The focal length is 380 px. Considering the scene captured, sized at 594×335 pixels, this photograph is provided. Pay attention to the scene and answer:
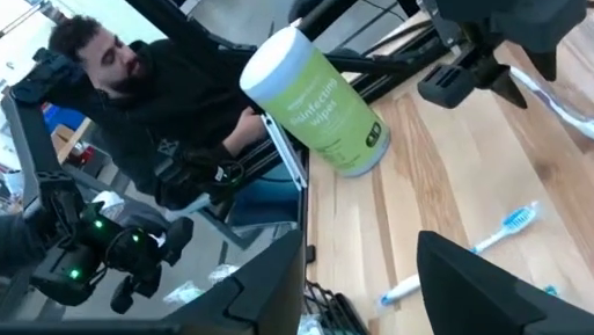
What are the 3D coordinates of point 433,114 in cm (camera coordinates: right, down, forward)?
(19.7, -7.7, 53.0)

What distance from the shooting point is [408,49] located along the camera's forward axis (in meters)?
0.64

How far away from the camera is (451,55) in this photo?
580 millimetres

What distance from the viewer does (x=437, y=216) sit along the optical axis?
1.397ft

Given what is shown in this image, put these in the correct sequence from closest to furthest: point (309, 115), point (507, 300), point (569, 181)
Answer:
point (507, 300) → point (569, 181) → point (309, 115)

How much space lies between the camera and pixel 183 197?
86.4 cm

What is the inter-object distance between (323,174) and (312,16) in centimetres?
50.8

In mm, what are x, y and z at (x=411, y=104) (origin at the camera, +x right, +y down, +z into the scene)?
(179, -97, 577)

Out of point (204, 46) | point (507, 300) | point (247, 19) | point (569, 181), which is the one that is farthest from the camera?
point (247, 19)

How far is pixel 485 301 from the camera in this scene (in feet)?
0.21

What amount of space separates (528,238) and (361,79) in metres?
0.42

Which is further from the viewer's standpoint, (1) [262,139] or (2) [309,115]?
(1) [262,139]

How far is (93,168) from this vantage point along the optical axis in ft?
12.36

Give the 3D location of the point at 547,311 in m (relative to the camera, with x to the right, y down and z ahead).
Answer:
(0.041, 0.024, 0.058)

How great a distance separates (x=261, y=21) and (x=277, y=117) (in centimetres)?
421.9

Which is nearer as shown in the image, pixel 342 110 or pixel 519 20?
pixel 519 20

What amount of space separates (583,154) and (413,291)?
0.710ft

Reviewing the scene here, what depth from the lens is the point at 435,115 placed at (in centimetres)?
52.6

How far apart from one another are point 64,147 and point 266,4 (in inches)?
104.93

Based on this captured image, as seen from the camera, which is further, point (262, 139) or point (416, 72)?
point (262, 139)

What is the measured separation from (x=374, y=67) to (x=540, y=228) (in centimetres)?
37.3

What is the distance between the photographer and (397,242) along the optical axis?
44.5cm

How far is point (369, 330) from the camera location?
40.2 centimetres
